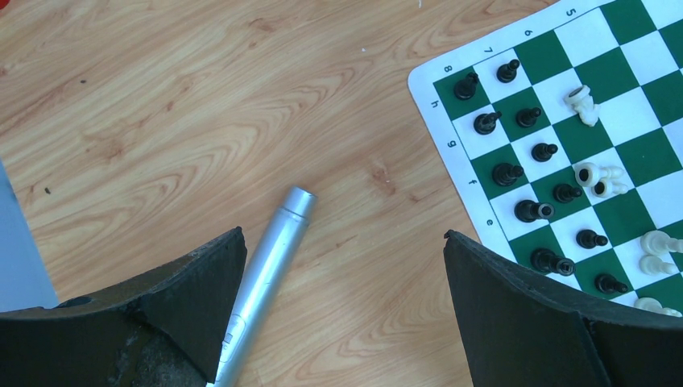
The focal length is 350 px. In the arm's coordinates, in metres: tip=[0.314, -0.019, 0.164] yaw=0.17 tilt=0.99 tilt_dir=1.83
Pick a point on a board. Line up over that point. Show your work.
Board: at (603, 44)
Where the gripper would land: (368, 233)
Gap right in the picture ≈ 0.197 m
Gap up in the picture ≈ 0.160 m
Picture right, in the arm's axes = (cos(yaw), sin(yaw)) = (cos(0.17), sin(0.17)) = (0.986, 0.169)
Picture up, in the arm's axes = (-sin(yaw), cos(yaw)) = (-0.169, 0.986)
Move = gap right · picture right + gap up · picture up = 0.197 · (0.986, 0.169) + 0.160 · (-0.169, 0.986) = (0.167, 0.191) m
Target = tip + move = (0.314, -0.019) + (0.167, 0.191) = (0.481, 0.172) m
Distance to move = √(0.167² + 0.191²) = 0.254 m
Lined up before the move (within 0.02 m)? 0.254 ≥ 0.02, so no
